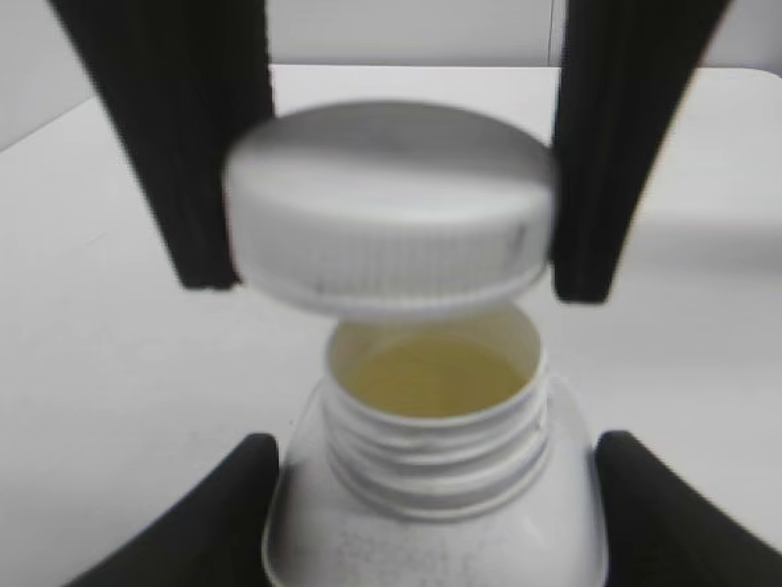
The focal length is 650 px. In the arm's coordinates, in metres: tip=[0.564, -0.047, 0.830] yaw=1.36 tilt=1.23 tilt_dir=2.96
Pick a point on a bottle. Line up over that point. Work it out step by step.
Bottle: at (436, 504)
Where the gripper would land: (437, 483)
Error right in the picture ≈ 0.001 m
Error up in the picture ≈ -0.019 m
Picture right, in the arm's axes = (cos(yaw), sin(yaw)) = (cos(1.36), sin(1.36)) = (0.209, 0.978)
Picture up, in the arm's axes = (-sin(yaw), cos(yaw)) = (-0.978, 0.209)
Move = error right × picture right + error up × picture up = 0.001 × (0.209, 0.978) + (-0.019) × (-0.978, 0.209) = (0.019, -0.003) m
Goal = tip + move = (0.564, -0.047) + (0.019, -0.003) = (0.583, -0.050) m
Distance to move = √(0.019² + (-0.003)²) = 0.019 m
Lined up already (within 0.02 m)? 0.019 < 0.02, so yes
